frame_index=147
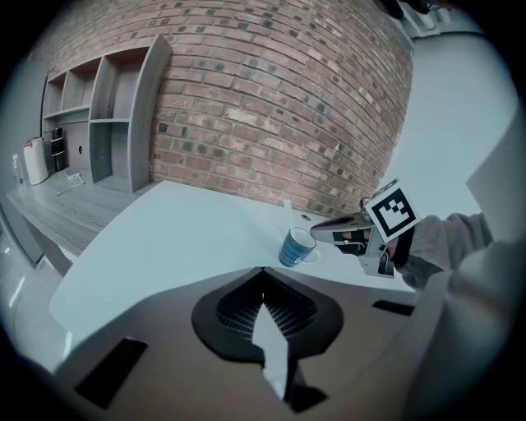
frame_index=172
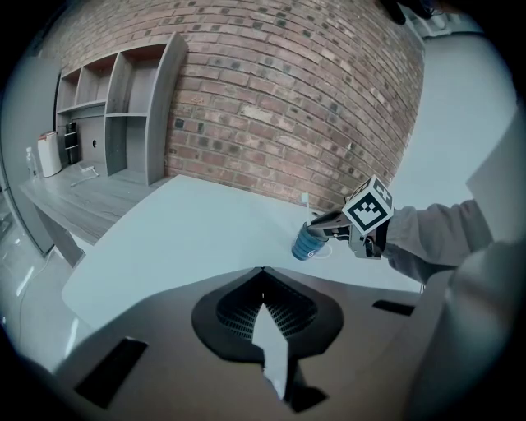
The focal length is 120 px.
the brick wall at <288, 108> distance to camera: 41.9 cm
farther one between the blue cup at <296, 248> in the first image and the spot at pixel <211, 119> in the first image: the spot at pixel <211, 119> in the first image
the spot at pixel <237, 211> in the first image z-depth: 47.7 cm
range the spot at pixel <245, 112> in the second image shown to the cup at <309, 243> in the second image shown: 51.7 cm
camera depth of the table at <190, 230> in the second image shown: 29.1 cm
